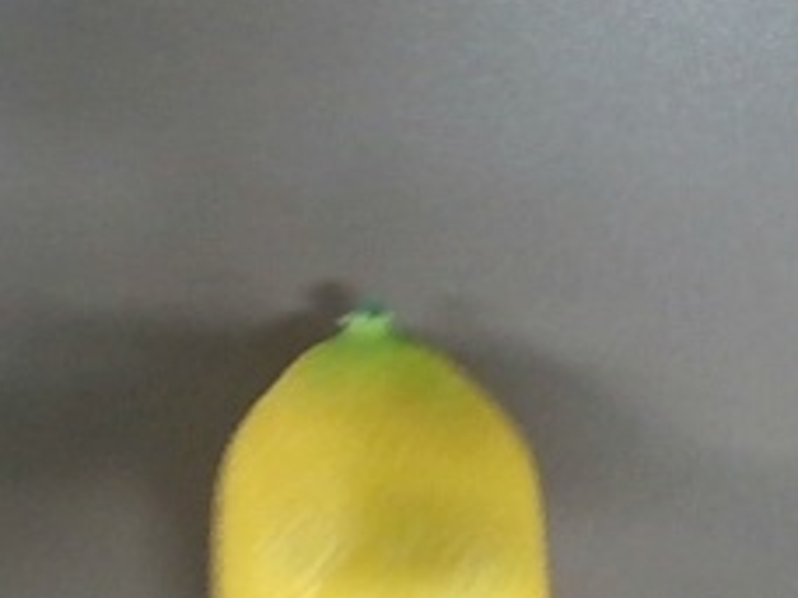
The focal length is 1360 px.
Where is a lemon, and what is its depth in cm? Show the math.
Position in the image: (379, 575)
Edge pixels: (211, 573), (547, 573)
Apparent size = 547 - 211 = 336 px
Physical size ≈ 6.0 cm
Depth = focal length * physical size / apparent size = 1360 * 6.0 / 336 = 24.3 cm
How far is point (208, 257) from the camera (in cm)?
27.7
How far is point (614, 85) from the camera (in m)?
0.273
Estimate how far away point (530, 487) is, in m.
0.249
